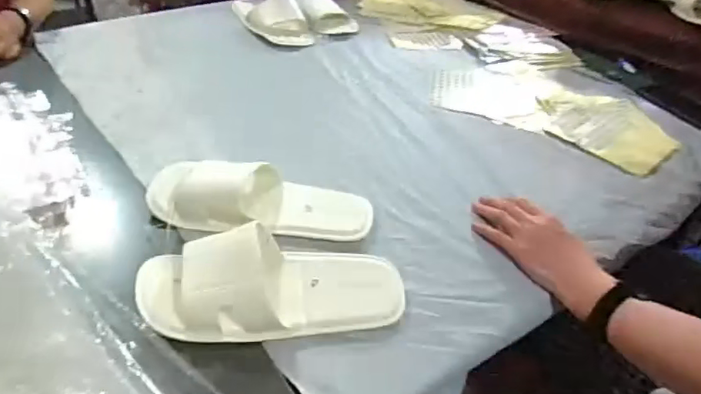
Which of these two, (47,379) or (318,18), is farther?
(318,18)

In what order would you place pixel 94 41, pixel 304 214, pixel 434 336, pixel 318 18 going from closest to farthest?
pixel 434 336 < pixel 304 214 < pixel 94 41 < pixel 318 18

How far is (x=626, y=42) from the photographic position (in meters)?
1.09

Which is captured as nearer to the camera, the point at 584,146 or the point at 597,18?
the point at 584,146

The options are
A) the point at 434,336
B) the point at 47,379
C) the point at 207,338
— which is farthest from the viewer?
the point at 434,336

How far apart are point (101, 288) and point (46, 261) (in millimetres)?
62

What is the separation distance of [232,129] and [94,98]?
22.1 centimetres

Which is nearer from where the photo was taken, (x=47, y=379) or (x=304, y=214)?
(x=47, y=379)

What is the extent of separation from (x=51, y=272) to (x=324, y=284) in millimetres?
269

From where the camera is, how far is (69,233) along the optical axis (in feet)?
1.93

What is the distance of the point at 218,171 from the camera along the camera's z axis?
2.193 feet

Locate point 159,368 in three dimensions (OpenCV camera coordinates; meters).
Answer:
(-0.170, 0.152, 0.492)

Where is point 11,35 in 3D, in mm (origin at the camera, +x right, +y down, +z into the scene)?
(-583, -276, 891)

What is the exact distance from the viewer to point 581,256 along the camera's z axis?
60.8 cm

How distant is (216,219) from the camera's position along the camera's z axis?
654 mm

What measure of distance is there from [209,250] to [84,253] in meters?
0.14

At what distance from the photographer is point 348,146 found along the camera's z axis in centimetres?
81.3

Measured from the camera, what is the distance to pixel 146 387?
47.7 cm

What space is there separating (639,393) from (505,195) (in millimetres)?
269

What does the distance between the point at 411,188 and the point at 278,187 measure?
0.18 metres

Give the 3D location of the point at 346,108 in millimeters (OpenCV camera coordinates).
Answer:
(-8, -146, 883)

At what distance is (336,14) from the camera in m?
1.10

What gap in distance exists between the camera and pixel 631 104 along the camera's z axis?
0.91 meters
